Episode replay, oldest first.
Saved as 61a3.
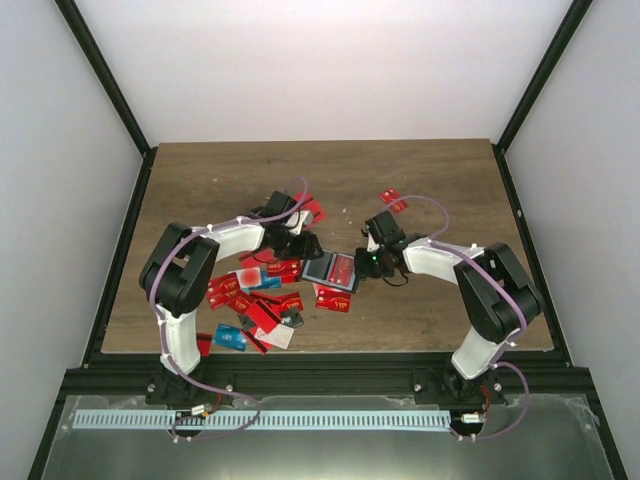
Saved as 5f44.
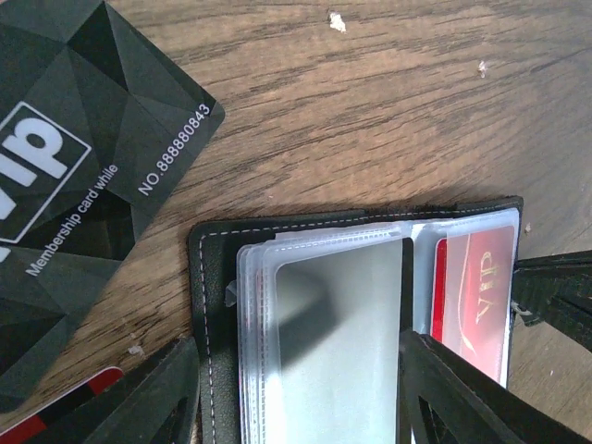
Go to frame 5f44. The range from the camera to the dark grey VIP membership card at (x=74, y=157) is 0.08 m.
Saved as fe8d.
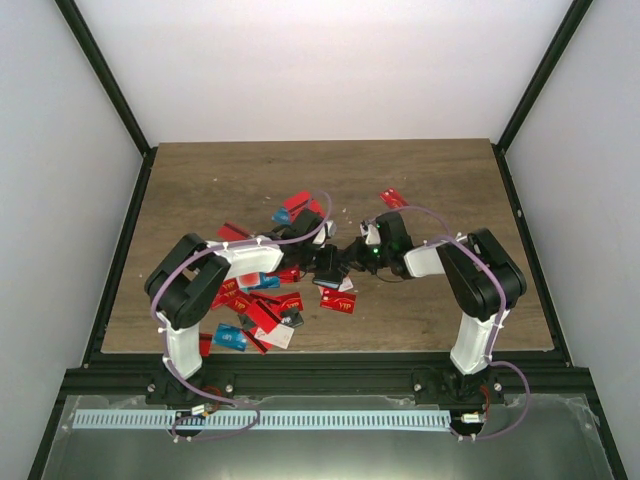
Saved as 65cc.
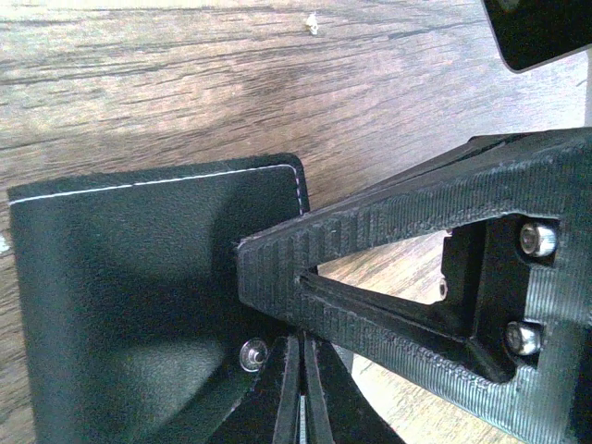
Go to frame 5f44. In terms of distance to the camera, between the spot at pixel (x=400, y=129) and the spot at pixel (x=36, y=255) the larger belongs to the spot at pixel (x=400, y=129).
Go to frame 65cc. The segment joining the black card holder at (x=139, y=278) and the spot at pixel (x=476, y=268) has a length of 0.08 m.
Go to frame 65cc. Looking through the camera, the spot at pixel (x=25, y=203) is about 0.07 m away.
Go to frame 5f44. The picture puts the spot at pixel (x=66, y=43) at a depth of 0.08 m.
